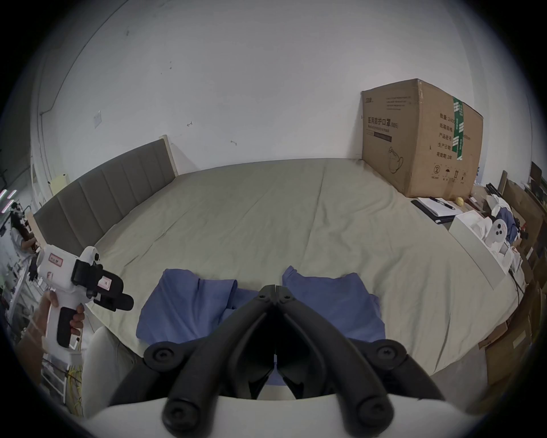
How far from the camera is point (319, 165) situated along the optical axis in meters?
0.907

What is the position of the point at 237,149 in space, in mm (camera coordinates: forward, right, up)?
(1110, -263, 517)

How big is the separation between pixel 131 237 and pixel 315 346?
0.748 m

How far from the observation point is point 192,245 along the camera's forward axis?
42.8cm

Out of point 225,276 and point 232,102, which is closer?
point 225,276

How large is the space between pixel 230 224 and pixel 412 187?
28.65 inches

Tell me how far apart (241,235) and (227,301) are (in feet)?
0.716

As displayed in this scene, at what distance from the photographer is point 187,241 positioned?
1.477 feet

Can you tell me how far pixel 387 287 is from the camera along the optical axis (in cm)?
25.4

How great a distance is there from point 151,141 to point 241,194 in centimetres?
121.4

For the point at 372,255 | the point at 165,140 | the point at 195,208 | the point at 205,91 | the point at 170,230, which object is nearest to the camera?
the point at 372,255

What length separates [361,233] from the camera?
1.291 feet

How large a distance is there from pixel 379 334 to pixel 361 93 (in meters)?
1.255

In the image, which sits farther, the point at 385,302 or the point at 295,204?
the point at 295,204

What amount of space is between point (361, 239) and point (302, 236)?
0.517ft

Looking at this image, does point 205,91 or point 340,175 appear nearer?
point 340,175

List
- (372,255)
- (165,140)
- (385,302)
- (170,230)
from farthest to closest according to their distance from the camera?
1. (165,140)
2. (170,230)
3. (372,255)
4. (385,302)

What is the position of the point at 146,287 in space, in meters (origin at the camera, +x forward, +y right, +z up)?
(0.306, -0.324, -0.174)

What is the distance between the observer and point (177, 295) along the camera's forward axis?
25.5 centimetres

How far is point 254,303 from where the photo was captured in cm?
8.2

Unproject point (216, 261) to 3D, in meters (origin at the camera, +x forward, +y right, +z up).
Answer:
(0.373, -0.138, -0.102)

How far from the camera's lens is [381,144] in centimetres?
70.4

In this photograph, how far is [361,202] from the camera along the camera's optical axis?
1.702 feet
